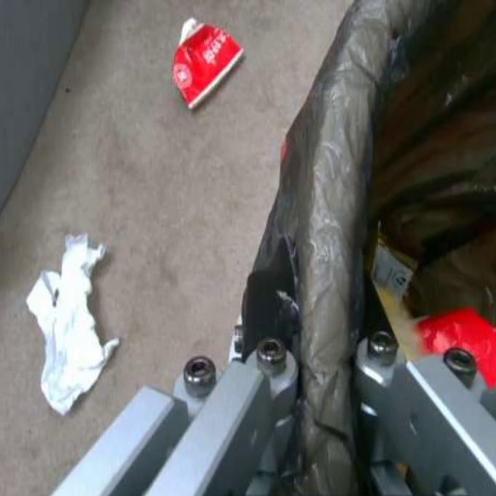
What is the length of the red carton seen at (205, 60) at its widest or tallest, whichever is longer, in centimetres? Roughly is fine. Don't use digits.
fifteen centimetres
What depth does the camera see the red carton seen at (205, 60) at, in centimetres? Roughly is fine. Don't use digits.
seventy-two centimetres
